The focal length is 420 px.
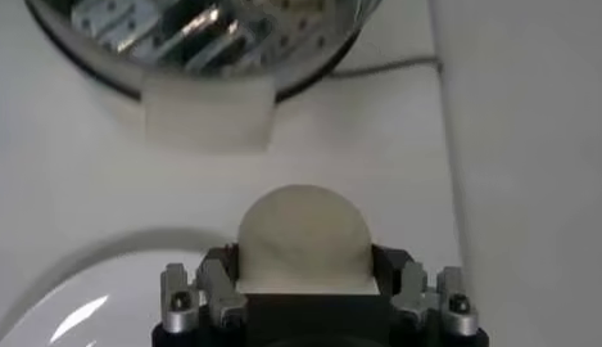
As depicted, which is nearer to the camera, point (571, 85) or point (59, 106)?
point (571, 85)

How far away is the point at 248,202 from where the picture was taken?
0.469 meters

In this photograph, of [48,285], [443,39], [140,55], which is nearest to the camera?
[140,55]

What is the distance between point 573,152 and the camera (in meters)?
0.370

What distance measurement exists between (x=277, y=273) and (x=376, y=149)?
337 mm

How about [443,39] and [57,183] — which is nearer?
[57,183]

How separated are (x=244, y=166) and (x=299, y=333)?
13.44 inches

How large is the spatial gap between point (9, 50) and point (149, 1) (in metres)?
0.221

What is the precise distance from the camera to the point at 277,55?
0.351 m

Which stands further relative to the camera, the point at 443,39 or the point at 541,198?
the point at 443,39

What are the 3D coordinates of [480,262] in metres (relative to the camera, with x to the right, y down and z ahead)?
(0.208, 0.103, 0.498)

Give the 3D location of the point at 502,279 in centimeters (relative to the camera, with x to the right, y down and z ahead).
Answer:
(21.7, 11.4, 46.5)

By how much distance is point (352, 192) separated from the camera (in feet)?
1.643

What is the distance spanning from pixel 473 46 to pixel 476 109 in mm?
76

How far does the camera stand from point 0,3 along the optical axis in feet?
1.471

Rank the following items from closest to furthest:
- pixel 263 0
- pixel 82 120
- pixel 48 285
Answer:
pixel 263 0
pixel 48 285
pixel 82 120

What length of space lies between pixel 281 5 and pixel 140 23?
0.119m

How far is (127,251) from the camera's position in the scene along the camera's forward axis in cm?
42.8

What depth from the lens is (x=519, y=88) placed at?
1.404 ft

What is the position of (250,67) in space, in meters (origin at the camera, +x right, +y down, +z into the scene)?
(-0.042, -0.088, 0.344)

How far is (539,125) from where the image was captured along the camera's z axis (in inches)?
15.91

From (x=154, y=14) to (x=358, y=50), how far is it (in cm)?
29.0

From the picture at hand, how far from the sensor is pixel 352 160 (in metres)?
0.509
